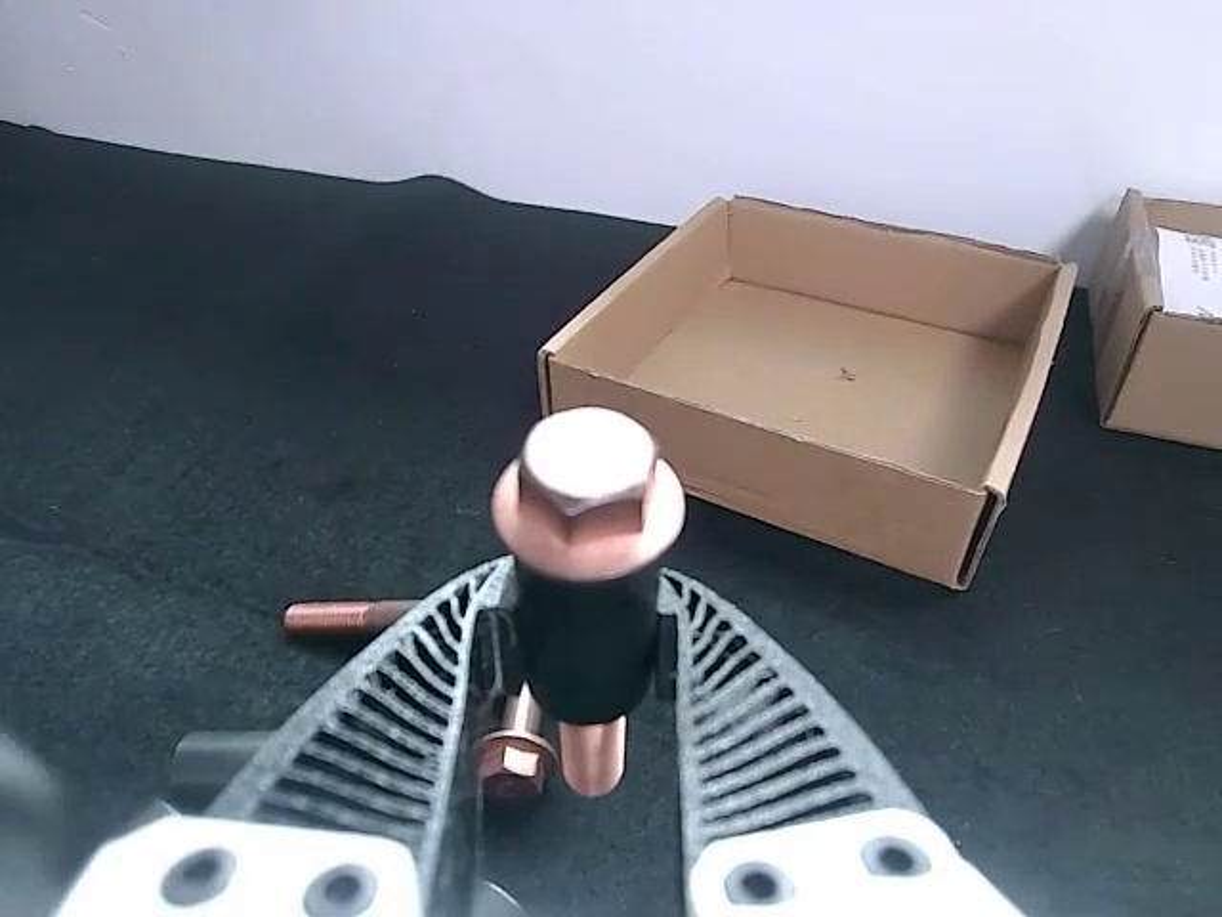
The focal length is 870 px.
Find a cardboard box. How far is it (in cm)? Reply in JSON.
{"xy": [802, 469], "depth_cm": 26.4}
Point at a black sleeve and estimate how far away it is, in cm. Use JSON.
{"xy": [589, 652], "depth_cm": 11.6}
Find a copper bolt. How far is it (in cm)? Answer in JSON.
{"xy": [587, 501], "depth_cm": 10.0}
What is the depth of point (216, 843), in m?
0.076
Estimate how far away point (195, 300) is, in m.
0.426
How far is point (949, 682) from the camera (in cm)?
25.0
